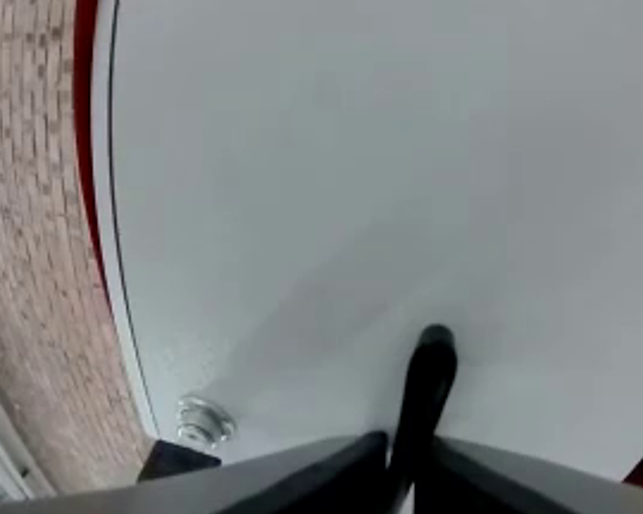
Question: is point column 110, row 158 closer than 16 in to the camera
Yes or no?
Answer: Yes.

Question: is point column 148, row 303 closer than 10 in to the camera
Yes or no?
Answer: Yes.

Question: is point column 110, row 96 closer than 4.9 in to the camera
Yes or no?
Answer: No.

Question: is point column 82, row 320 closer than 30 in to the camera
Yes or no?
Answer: No.

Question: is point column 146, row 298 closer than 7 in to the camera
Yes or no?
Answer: No.

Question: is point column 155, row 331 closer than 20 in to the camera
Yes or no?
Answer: Yes.

